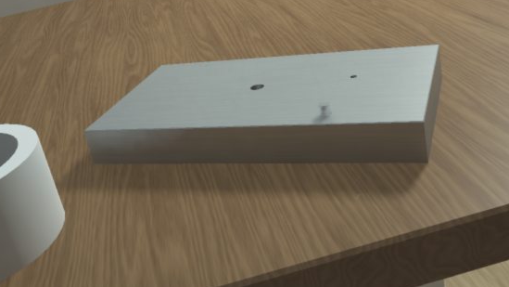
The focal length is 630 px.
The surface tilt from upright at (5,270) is 0 deg.
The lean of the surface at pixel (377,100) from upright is 90 deg.
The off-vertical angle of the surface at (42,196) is 0 deg.
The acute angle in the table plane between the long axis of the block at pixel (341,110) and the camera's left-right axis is 19 deg.
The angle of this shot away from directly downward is 64 deg.
